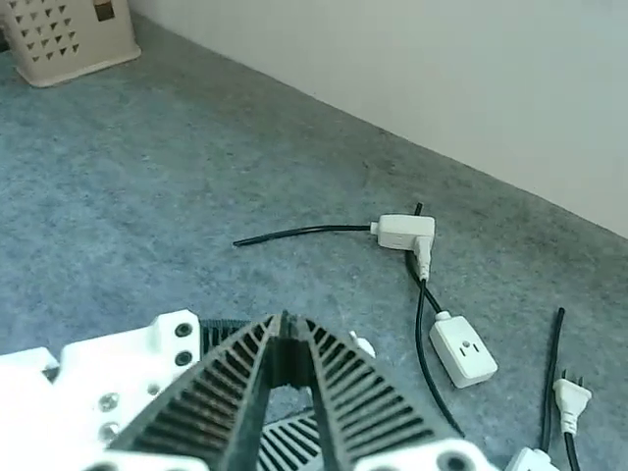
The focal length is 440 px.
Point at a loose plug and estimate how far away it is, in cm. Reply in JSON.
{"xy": [571, 397], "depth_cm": 31.5}
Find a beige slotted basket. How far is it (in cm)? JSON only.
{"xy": [69, 33], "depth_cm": 52.7}
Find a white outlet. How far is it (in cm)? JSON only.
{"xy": [404, 231], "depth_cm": 38.8}
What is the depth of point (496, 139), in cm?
48.4
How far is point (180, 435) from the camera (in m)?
0.081
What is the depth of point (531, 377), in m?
0.333
